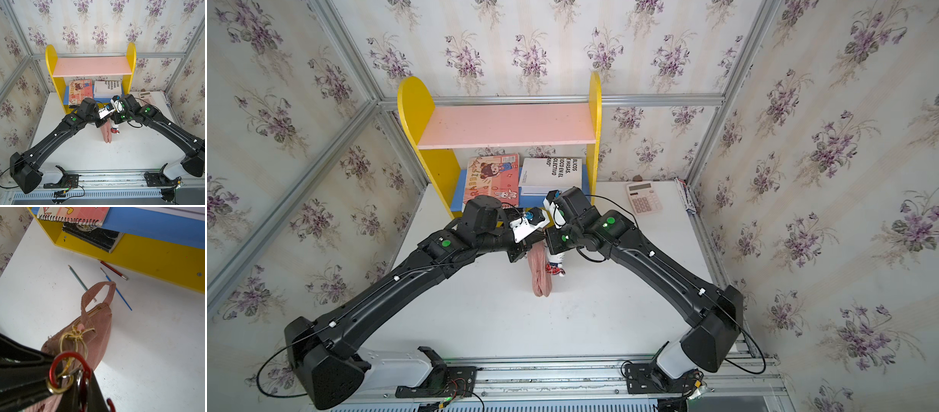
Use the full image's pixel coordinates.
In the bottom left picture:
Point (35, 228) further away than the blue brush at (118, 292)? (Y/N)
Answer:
Y
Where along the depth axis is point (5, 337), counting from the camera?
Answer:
Roughly 7.7 centimetres.
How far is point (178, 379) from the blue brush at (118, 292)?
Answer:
Around 23.9 centimetres.
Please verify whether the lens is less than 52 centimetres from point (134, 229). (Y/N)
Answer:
Y
